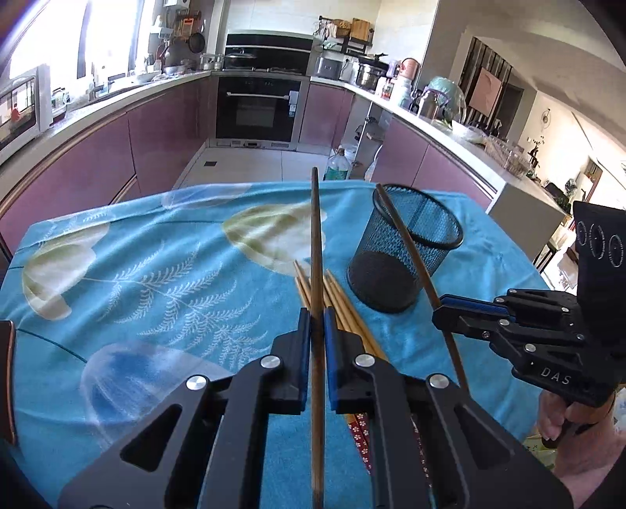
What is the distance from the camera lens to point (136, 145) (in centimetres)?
77.8

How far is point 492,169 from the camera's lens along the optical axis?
53.9 cm

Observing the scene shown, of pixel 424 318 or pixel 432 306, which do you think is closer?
pixel 432 306

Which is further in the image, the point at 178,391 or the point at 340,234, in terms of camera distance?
the point at 340,234

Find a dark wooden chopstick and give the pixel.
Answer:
(317, 243)

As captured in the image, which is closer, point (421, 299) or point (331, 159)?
point (421, 299)

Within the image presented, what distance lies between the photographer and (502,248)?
0.374m

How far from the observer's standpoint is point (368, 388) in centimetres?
7.0

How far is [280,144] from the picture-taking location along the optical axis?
86.92 inches

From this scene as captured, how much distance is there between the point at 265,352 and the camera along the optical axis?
0.585ft

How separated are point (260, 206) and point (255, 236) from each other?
0.057 meters

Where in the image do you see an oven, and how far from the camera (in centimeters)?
(258, 110), 191.6 centimeters

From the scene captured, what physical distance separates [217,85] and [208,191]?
2.091 metres

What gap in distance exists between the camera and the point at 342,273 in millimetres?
255

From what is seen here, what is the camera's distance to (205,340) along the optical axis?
0.173 metres

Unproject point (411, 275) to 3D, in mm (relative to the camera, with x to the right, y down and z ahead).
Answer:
(83, 19, 195)

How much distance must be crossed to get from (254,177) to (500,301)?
1.874 meters

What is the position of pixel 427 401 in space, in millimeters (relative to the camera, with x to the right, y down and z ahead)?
(36, 48, 60)

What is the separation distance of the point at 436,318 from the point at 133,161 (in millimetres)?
1184
